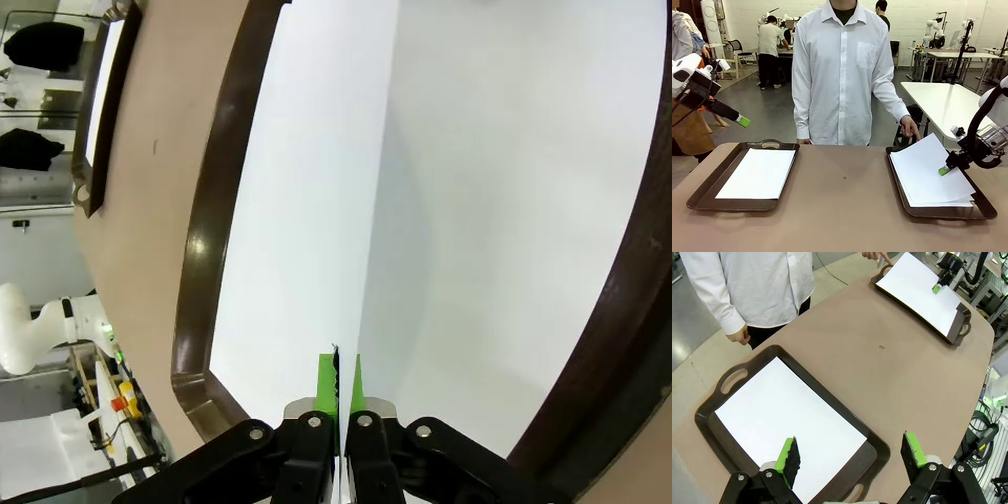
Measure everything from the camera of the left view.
### Next: depth of pixel x=375, y=148 minus depth of pixel x=528, y=389. Answer in a sentence.
How much farther pixel x=375, y=148 is than pixel x=528, y=389 from the camera: 4.3 centimeters.

### I want to know how far the sheet at x=495, y=210 is from the camera. Answer in a sentence.
Measured from the camera, the sheet at x=495, y=210 is 14.0 centimeters away.

### Pixel x=578, y=416 or pixel x=421, y=201, farther from camera? Answer in a sentence.
Comparing how far pixel x=578, y=416 and pixel x=421, y=201 are from the camera, the farther is pixel x=421, y=201.

### Compare pixel x=387, y=361 with pixel x=538, y=61: which one is closer to the camera? Answer in a sentence.
Of pixel x=387, y=361 and pixel x=538, y=61, the one in front from the camera's view is pixel x=538, y=61.

### How long would a straight line from the sheet at x=495, y=210 to pixel x=578, y=416 be? Answer in a sentence.
The distance from the sheet at x=495, y=210 to pixel x=578, y=416 is 9.0 centimeters.

### What is the distance between the camera and pixel x=558, y=343? Answer in a sentence.
The distance between the camera and pixel x=558, y=343 comes out to 12.5 centimeters.

### If you stretched a string from pixel x=387, y=361 straight to pixel x=558, y=343, how long would it be? Answer in a sentence.
A straight line from pixel x=387, y=361 to pixel x=558, y=343 would be 8.4 centimeters long.

### Measure how far pixel x=538, y=61 and pixel x=421, y=201 are from each other. Answer in a sentence.
A string stretched from pixel x=538, y=61 to pixel x=421, y=201 would measure 7.9 centimeters.

